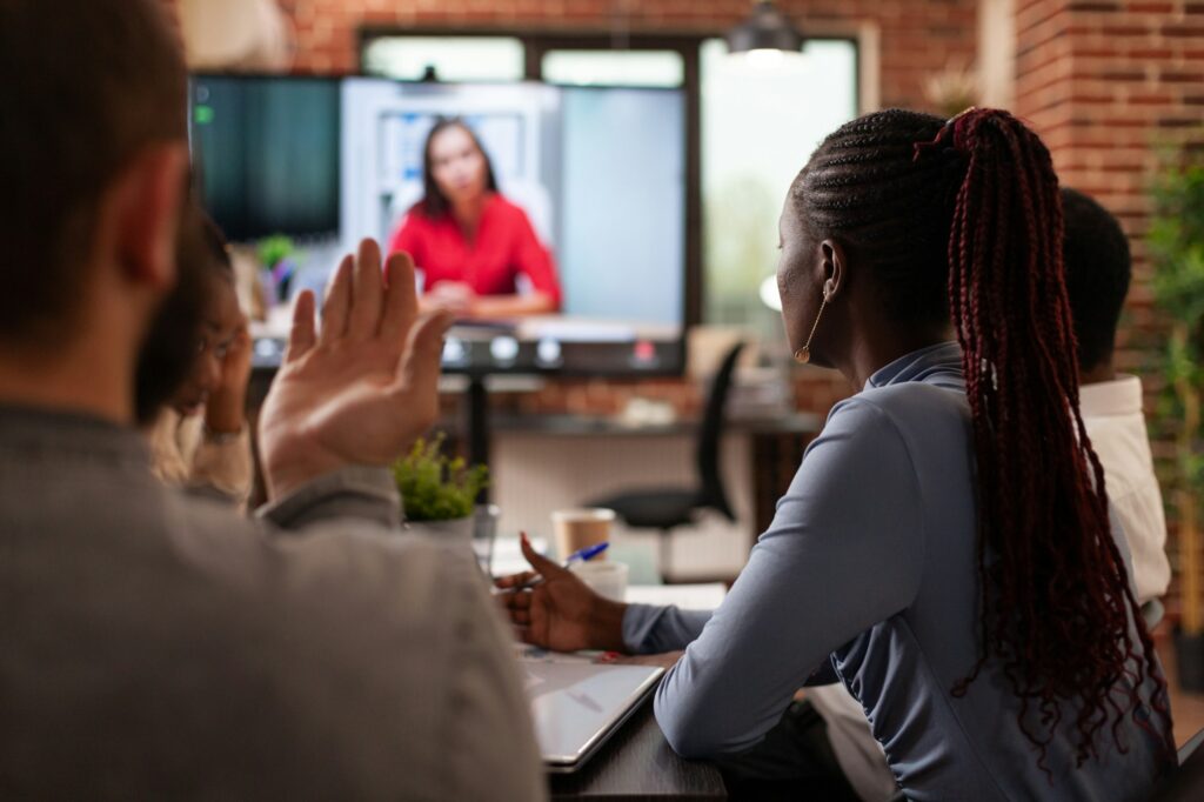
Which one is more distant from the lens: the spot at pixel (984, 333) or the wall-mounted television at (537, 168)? the wall-mounted television at (537, 168)
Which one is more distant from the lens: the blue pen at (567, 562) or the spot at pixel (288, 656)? the blue pen at (567, 562)
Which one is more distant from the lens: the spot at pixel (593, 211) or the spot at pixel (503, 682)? the spot at pixel (593, 211)
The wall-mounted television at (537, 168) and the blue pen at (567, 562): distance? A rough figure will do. 2.2 metres
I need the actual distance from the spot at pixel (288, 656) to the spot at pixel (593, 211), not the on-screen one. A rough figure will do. 3.2 metres
